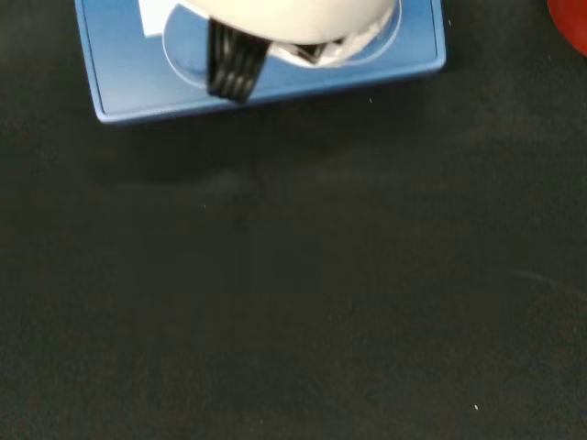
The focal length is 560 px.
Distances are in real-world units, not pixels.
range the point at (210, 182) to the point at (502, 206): 5.3 inches.
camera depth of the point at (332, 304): 9.8 inches.
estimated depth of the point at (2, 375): 10.3 inches.
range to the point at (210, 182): 10.7 inches.
